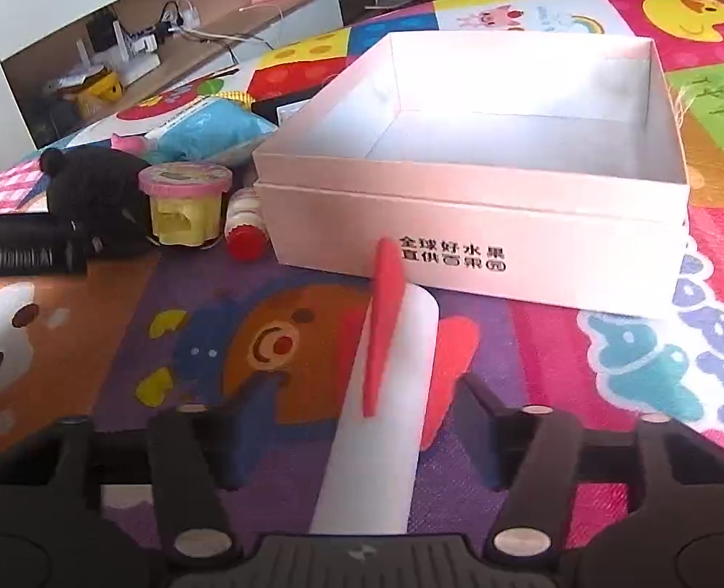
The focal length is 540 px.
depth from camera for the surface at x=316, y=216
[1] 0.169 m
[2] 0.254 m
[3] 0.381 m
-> [2] 0.254 m
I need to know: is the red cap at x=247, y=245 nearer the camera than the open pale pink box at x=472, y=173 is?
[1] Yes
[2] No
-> [2] No
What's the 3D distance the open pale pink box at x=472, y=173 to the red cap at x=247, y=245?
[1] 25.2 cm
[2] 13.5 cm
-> [2] 13.5 cm
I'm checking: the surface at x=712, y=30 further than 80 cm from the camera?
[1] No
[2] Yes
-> [1] No
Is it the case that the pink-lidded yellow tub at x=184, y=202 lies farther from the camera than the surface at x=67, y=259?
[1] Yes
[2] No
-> [1] Yes
